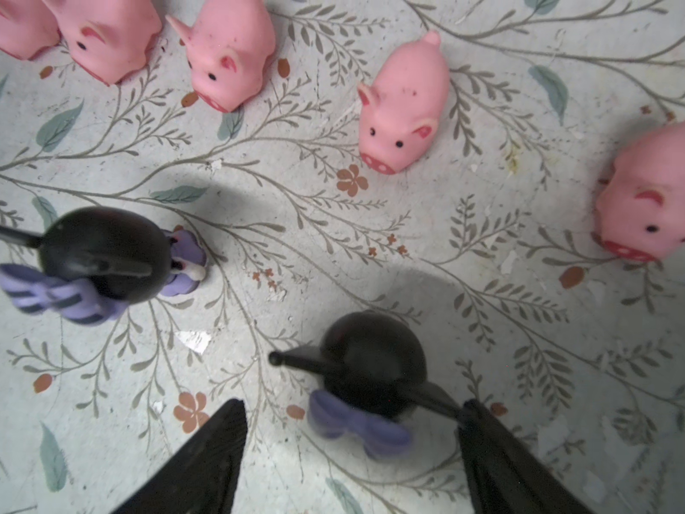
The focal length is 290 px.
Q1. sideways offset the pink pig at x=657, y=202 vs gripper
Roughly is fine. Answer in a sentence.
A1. Centering the tool tip on the pink pig at x=657, y=202 calls for a sideways translation of 0.11 m to the right.

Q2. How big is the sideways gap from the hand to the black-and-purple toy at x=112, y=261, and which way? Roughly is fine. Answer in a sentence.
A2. Measured sideways from the fingers, the position of the black-and-purple toy at x=112, y=261 is 0.07 m to the left.

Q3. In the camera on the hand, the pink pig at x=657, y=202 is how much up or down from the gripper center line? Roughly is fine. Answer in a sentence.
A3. In the gripper frame, the vertical correction needed to align with the pink pig at x=657, y=202 is 0.06 m up.

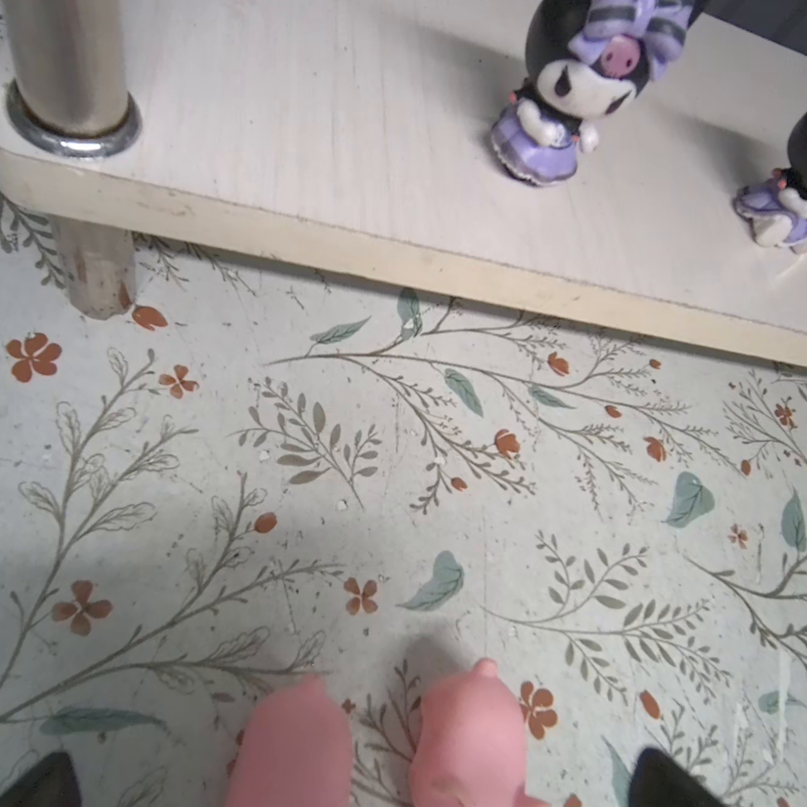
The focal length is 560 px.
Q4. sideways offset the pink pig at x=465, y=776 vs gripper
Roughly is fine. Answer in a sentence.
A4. Centering the tool tip on the pink pig at x=465, y=776 calls for a sideways translation of 0.03 m to the right.

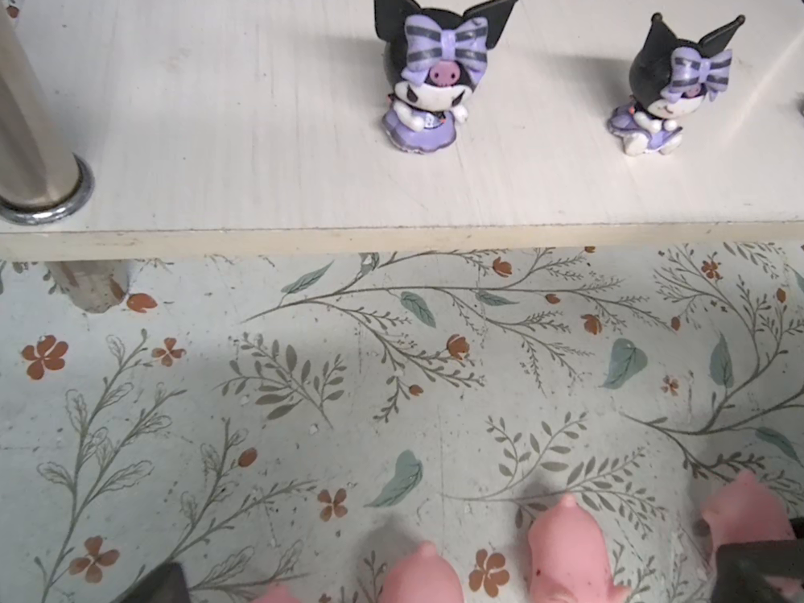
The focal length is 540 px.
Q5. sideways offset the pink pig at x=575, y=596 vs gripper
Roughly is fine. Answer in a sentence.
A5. Centering the tool tip on the pink pig at x=575, y=596 calls for a sideways translation of 0.05 m to the right.

